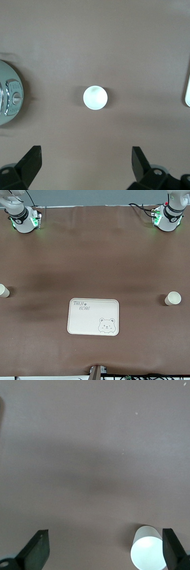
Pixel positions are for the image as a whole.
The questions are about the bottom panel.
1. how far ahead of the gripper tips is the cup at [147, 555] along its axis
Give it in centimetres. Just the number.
23.8
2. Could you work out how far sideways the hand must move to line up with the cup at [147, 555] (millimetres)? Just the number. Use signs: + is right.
77
